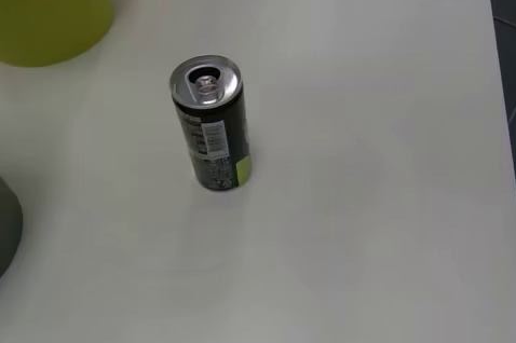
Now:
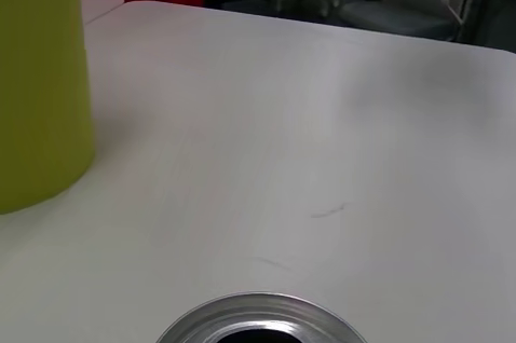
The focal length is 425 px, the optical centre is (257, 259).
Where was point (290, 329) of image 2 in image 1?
[214, 65]
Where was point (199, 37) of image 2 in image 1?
out of view
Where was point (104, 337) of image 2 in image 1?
[150, 109]
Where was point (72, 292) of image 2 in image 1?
[128, 91]
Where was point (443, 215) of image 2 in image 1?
[344, 14]
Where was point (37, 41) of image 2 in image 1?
out of view
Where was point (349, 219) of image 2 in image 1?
[281, 26]
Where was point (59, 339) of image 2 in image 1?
[129, 113]
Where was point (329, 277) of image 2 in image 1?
[266, 64]
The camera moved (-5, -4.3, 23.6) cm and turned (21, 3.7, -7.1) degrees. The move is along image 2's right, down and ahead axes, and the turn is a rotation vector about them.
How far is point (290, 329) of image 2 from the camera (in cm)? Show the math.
In image 1: (214, 65)
Lens distortion: small
Without the rotation = (214, 65) rotated by (-21, -3.7, 7.1) degrees = (204, 227)
Disparity in y = 227 − 329 = -102 px
Pixels from centre = 227 − 259 = -32 px
Depth = (focal length × move down − pixels from centre × move ahead) / disparity = (425 × (-4.3) − (-32) × 23.6) / (-102) = (-1827.5 − (-755.2)) / (-102) = -1072.3 / (-102) = 10.5 cm
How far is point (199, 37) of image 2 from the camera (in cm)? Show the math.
In image 1: out of view, so can't triangulate
Depth ≈ 56.1 cm
